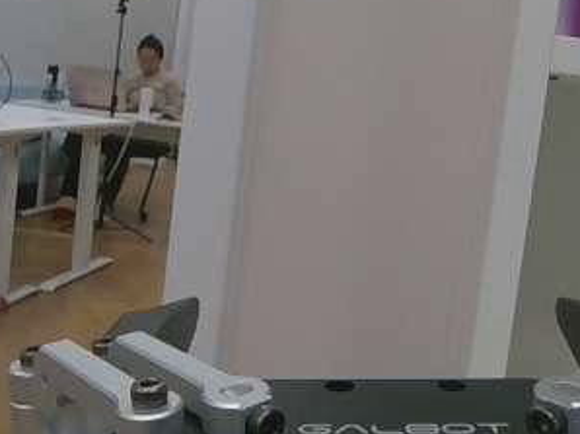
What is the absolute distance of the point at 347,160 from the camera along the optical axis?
2.080 feet

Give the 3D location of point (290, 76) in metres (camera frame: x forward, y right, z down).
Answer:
(0.632, 0.001, -0.118)

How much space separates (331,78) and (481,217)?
0.550ft

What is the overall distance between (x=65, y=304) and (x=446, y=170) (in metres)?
2.827

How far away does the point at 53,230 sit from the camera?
14.166 ft

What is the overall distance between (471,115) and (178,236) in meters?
0.268

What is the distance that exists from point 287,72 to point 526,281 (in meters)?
0.258

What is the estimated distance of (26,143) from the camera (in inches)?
175.74

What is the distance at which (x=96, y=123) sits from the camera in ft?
11.539

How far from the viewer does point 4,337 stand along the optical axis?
2.812 m

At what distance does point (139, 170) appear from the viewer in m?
5.592

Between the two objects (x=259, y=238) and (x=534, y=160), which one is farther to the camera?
(x=259, y=238)

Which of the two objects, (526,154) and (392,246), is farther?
(392,246)

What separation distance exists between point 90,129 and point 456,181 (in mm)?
3029

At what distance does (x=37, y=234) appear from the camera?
13.751ft

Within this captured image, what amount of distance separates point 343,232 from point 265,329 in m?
0.110

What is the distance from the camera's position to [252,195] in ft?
2.155

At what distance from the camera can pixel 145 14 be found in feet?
19.678

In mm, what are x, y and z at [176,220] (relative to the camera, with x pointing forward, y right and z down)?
(665, -97, 2)

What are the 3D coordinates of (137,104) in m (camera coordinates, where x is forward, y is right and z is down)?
(4.253, -0.847, -0.634)
